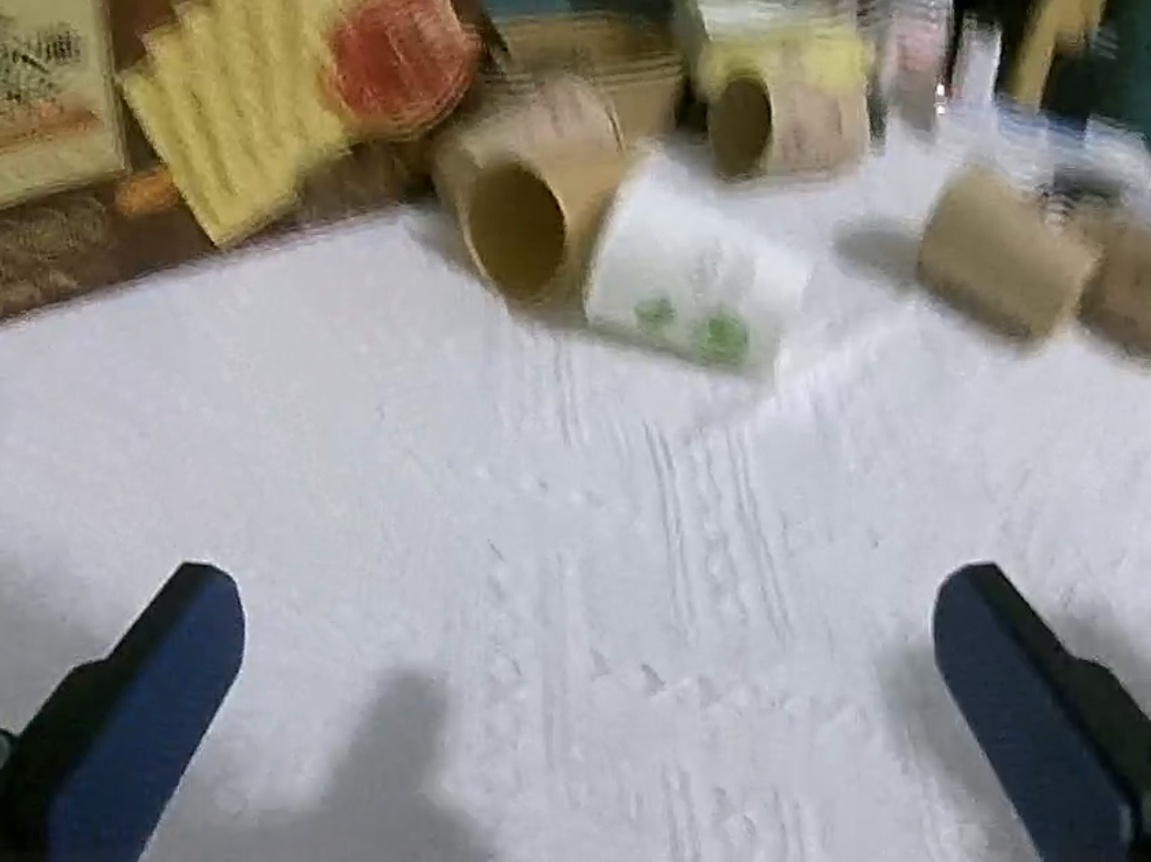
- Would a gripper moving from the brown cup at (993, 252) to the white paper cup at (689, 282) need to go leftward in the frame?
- Yes
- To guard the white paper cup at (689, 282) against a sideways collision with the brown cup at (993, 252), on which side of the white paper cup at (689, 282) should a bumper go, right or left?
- Right
